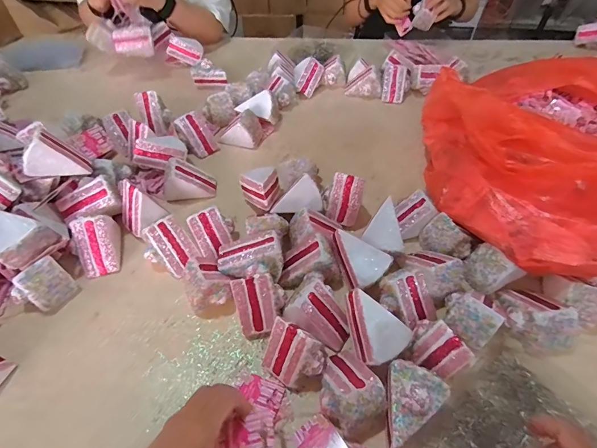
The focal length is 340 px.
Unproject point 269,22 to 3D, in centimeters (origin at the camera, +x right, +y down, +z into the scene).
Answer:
(-20.0, -137.4, 233.4)

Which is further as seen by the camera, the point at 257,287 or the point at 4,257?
the point at 4,257

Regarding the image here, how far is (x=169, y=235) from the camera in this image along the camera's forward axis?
0.527 metres

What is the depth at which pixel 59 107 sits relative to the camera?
940 mm

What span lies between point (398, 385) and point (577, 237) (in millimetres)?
295

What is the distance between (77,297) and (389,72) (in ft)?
2.798

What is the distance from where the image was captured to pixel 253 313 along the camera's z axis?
447 mm

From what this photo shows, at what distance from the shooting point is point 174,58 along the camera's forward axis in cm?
103.9

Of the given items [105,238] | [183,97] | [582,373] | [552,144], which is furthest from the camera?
[183,97]

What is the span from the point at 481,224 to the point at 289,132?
1.584 feet

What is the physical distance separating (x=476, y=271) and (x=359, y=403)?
0.901 ft

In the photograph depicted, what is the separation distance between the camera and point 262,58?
106.3 cm

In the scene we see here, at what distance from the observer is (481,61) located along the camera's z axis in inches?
41.67

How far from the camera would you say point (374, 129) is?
2.745 ft

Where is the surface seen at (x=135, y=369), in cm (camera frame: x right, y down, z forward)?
(-21.6, 19.3, 45.3)

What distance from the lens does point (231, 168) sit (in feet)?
2.313

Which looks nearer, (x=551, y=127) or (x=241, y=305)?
(x=241, y=305)

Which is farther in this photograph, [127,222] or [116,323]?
[127,222]

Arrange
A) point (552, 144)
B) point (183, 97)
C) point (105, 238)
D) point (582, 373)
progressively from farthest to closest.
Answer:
point (183, 97), point (105, 238), point (552, 144), point (582, 373)

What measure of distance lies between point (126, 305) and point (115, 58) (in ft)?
2.755

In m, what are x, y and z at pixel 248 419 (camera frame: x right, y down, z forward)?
(-0.053, 0.209, 0.366)

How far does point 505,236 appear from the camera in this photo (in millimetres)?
474

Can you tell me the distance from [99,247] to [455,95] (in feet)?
2.090
